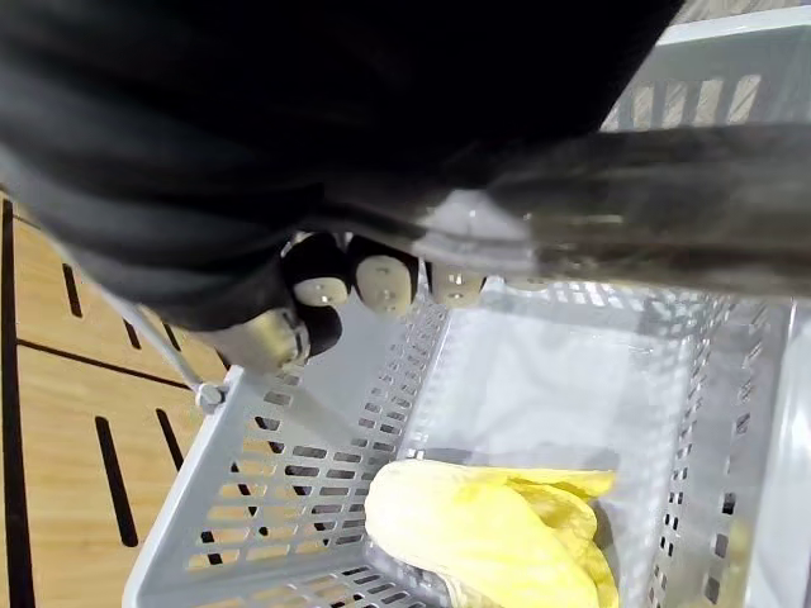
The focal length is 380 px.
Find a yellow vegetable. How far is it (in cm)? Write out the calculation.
Location: (504, 535)
Opposite edges: (370, 533), (593, 533)
Size in pixels = 593 - 370 = 223 px
Actual size ≈ 15.8 cm
Depth = focal length · actual size / size in pixels = 380 · 15.8 / 223 = 26.9 cm
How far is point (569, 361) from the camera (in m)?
0.335
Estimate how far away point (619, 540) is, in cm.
27.4
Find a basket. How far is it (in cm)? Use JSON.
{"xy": [677, 389], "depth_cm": 27.5}
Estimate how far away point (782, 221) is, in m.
0.044
